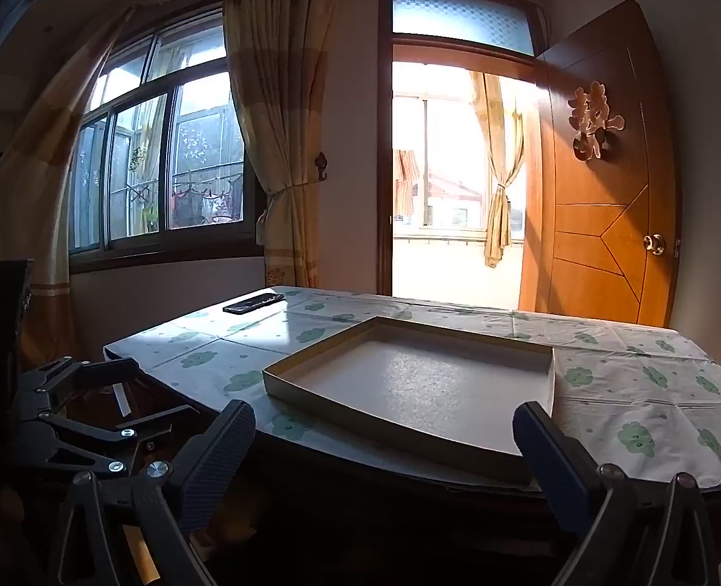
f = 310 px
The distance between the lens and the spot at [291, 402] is 0.3 m.
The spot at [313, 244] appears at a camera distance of 1.3 m.
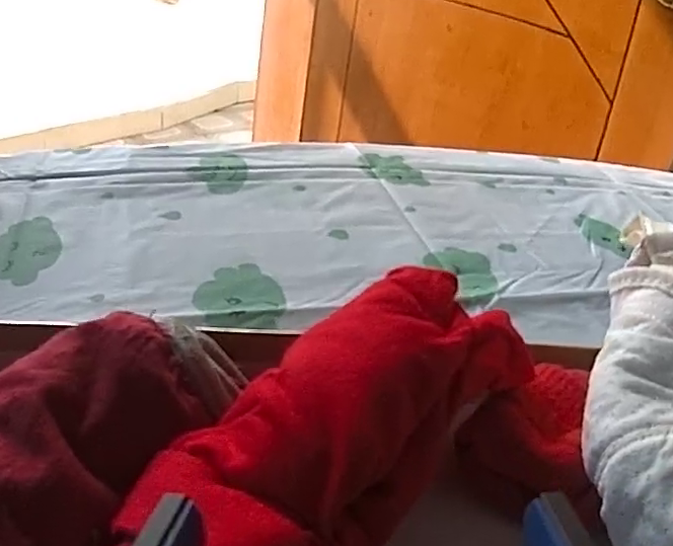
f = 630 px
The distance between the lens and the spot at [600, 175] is 0.5 m.
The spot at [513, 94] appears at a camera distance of 0.9 m.
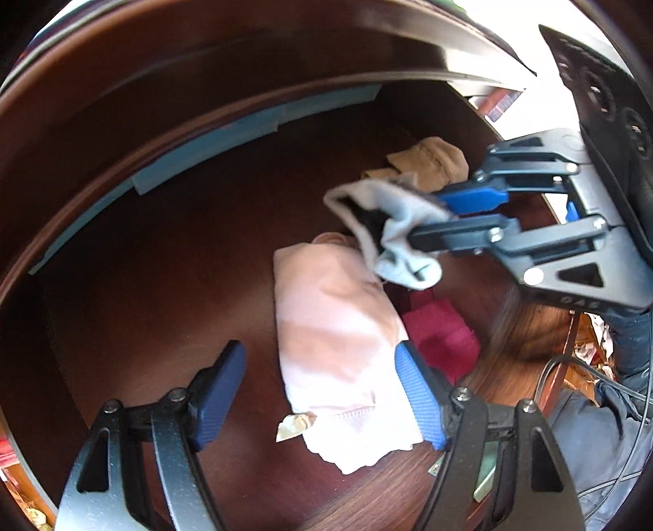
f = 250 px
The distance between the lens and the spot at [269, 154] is 0.2 m.
